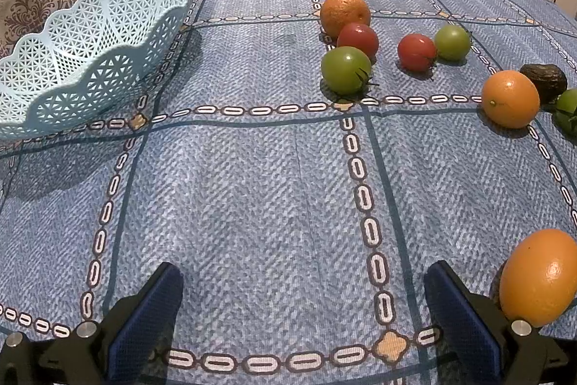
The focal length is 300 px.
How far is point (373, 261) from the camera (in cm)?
11.5
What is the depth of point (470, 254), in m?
0.113
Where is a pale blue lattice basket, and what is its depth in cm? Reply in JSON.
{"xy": [72, 63], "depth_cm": 21.8}
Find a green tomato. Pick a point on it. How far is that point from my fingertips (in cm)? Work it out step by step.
Where the fingertips would meet: at (300, 259), depth ≈ 13.1 cm
Green tomato: at (346, 67), depth ≈ 15.8 cm
Ahead = object depth - fingertip depth = 15.8 - 13.1 = 2.7 cm
Right of the fingertips ≈ 2.6 cm
Down from the fingertips ≈ -9.8 cm
Total distance = sqrt(ahead^2 + right^2 + down^2) = sqrt(2.7^2 + 2.6^2 + (-9.8)^2) = 10.5 cm
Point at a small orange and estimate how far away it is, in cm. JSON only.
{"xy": [511, 100], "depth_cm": 13.8}
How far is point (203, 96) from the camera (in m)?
0.174
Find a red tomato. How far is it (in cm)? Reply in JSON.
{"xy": [416, 49], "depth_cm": 17.2}
